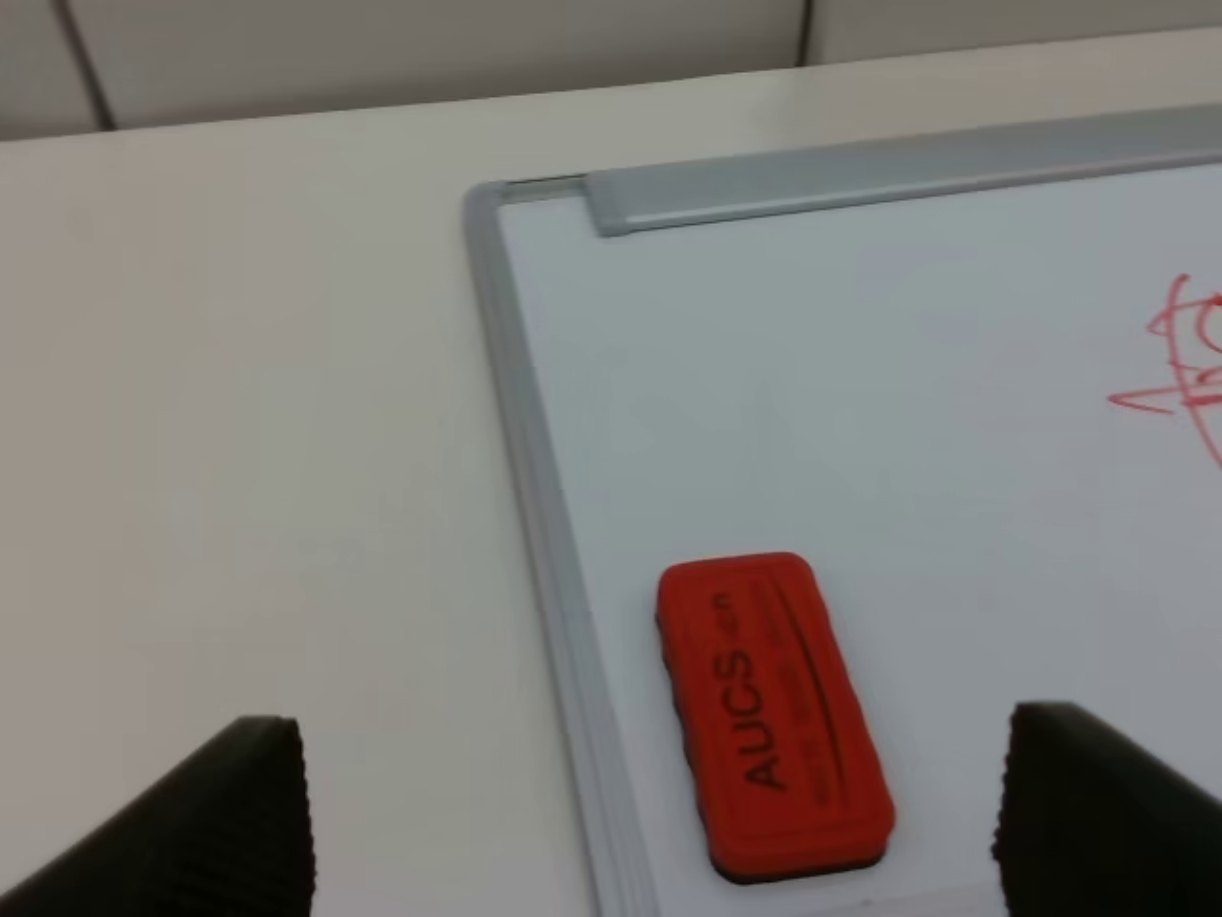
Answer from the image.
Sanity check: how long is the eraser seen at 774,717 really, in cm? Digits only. 11.1
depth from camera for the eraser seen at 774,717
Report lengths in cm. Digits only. 37.9
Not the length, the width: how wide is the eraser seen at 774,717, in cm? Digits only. 5.8
